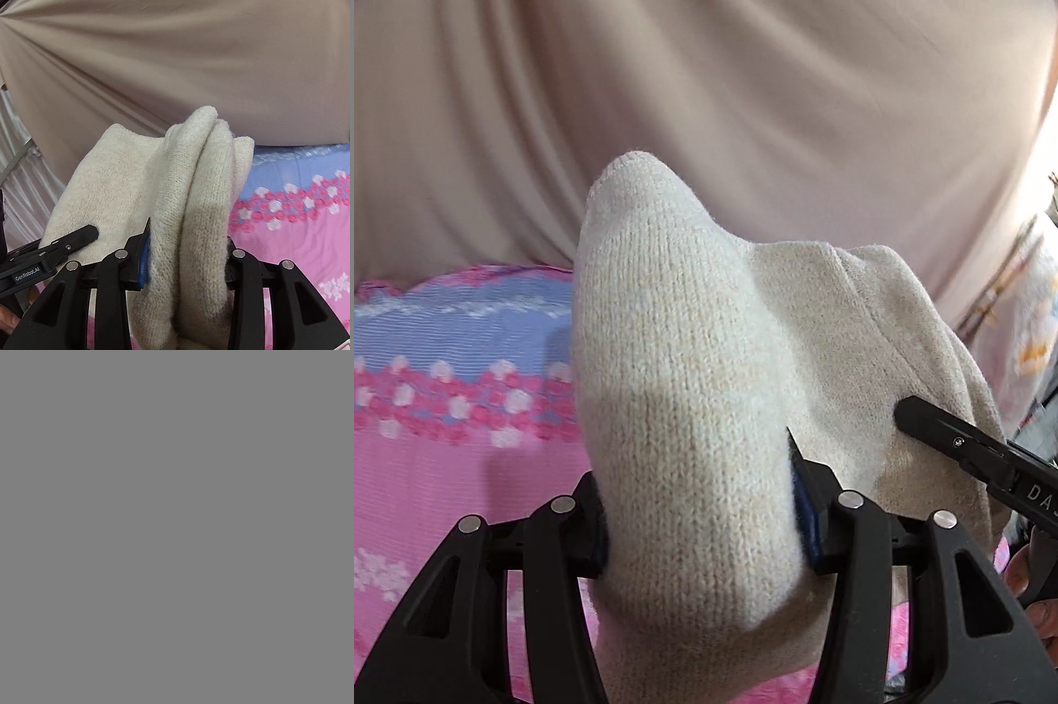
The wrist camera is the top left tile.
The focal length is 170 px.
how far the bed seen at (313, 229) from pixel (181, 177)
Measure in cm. 40.0
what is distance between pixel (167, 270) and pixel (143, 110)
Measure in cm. 49.4
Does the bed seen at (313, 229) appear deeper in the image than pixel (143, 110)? no
